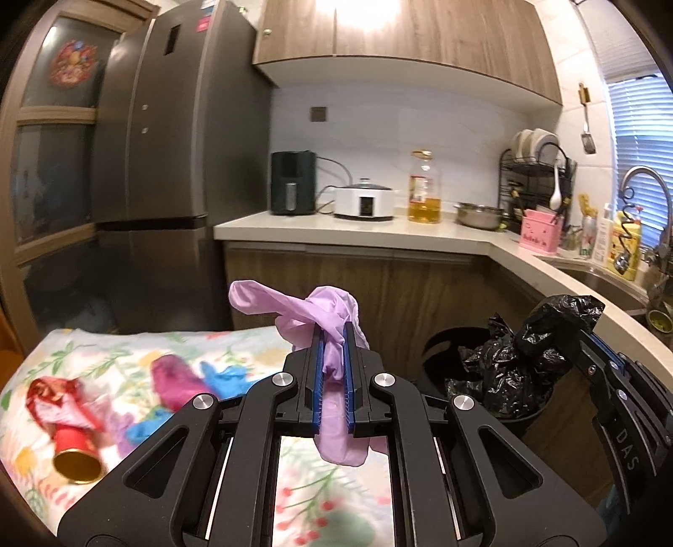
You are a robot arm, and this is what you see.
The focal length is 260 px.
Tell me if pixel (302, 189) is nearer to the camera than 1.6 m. Yes.
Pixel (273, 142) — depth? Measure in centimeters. 127.8 cm.
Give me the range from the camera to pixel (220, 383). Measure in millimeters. 296 mm.
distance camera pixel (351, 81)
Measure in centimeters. 110.6 cm.
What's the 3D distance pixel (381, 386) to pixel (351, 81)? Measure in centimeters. 146.3 cm.
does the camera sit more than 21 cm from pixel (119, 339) Yes.
